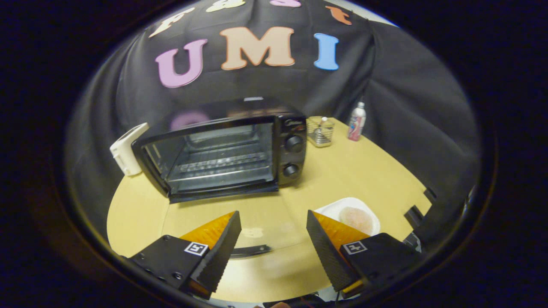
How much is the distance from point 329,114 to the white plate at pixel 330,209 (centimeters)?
72.9

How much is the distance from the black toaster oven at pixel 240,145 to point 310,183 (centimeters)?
25.3

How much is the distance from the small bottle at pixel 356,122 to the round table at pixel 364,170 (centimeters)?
25.8

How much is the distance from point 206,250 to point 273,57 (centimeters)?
77.0

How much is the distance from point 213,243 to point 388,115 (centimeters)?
104.7

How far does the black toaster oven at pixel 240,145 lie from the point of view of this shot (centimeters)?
43.9

